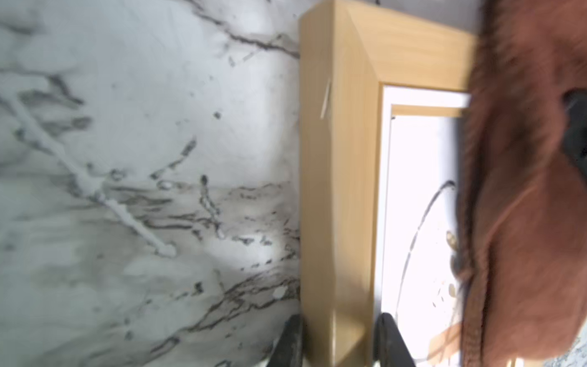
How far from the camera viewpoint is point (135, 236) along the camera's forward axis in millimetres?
74

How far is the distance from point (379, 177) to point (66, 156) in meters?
0.073

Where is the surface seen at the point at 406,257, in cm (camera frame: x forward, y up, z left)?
(10.4, -2.6, -4.4)

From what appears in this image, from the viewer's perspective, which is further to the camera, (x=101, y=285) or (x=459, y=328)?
(x=459, y=328)

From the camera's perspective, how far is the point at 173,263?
0.078 metres

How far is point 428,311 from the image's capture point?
11.6 centimetres

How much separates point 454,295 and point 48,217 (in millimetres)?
142

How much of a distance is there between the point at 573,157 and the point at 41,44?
15.8 centimetres

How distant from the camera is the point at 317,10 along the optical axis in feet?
0.230

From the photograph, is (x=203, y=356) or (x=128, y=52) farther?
(x=203, y=356)

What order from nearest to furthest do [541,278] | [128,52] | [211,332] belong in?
[128,52] < [211,332] < [541,278]

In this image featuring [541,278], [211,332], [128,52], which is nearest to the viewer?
[128,52]

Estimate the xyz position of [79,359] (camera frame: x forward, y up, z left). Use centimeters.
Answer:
(7.5, -3.8, 4.9)

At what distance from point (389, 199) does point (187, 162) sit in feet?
0.210

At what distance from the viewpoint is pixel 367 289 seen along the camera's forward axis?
0.082m

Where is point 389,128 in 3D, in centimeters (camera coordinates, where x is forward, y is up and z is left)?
(7.9, 1.5, -2.9)

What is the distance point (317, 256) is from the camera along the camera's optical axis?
0.082 metres

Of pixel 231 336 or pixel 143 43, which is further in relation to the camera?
pixel 231 336

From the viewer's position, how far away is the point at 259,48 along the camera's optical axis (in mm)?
74

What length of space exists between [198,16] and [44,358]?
7.9 cm

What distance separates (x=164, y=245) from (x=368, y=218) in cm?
5.4

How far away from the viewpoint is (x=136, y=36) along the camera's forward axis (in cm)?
6.5

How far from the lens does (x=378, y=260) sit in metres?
0.083
